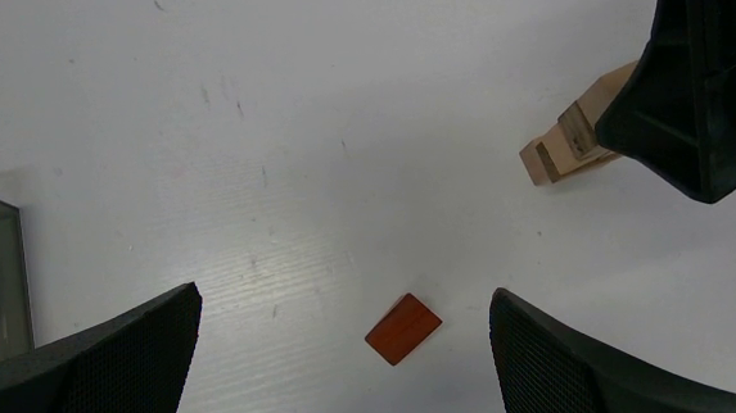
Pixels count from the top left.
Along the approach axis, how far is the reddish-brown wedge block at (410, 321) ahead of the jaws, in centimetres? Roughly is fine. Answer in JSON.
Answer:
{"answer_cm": 9}
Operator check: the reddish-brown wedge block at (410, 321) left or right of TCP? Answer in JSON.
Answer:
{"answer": "right"}
